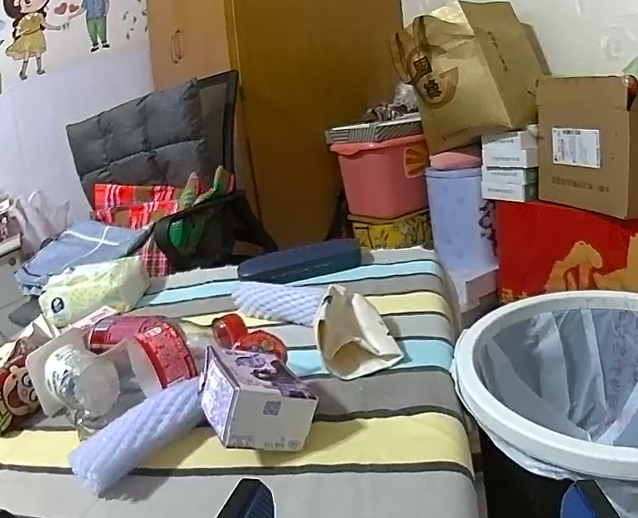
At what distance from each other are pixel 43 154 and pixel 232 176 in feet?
3.322

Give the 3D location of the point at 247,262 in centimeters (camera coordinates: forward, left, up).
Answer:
(58.8, 8.6, -0.3)

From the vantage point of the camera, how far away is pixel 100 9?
1.610m

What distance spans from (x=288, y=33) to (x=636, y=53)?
82.8 cm

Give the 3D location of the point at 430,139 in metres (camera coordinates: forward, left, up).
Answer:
(1.145, -0.256, 0.295)

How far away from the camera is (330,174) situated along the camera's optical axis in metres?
1.349

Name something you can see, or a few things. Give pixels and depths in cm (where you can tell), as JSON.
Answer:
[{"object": "red can", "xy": [236, 328]}, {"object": "purple carton", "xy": [257, 406], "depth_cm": 25.2}]

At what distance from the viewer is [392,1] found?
134.4cm

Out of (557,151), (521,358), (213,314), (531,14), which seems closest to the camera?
(521,358)

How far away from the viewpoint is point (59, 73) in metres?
1.579

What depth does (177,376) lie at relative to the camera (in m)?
0.327

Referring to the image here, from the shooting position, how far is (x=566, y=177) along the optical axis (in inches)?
34.34

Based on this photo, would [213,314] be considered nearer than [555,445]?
No

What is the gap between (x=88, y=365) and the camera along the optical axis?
1.123 feet

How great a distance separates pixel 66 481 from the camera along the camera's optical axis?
274 millimetres

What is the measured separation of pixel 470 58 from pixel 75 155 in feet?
3.117

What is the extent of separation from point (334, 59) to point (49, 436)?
1.197 metres

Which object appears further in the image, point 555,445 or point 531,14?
point 531,14
